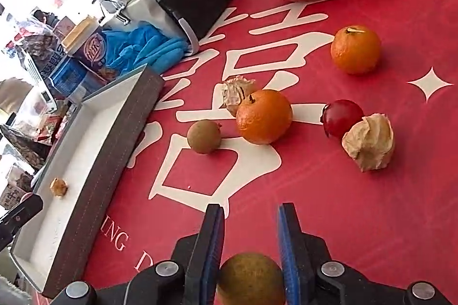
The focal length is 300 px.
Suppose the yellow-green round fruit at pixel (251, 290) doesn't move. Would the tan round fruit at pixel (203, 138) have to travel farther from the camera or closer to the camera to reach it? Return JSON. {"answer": "closer"}
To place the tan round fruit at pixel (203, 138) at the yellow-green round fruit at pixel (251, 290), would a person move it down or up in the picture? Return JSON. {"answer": "down"}
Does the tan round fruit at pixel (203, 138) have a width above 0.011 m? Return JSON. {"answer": true}
